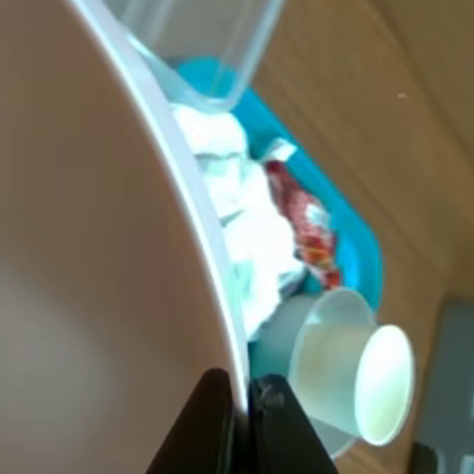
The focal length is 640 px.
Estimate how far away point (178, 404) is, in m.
0.10
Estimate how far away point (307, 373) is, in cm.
41.4
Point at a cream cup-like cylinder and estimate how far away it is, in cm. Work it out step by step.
Location: (352, 377)
Edges: (351, 433), (354, 326)
Span in the image = √((354 − 351)² + (433 − 326)²) = 107 px
Actual span ≈ 6.7 cm
Depth = focal length × actual span / span in the image = 640 × 6.7 / 107 = 40.1 cm
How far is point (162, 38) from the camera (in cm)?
38.3
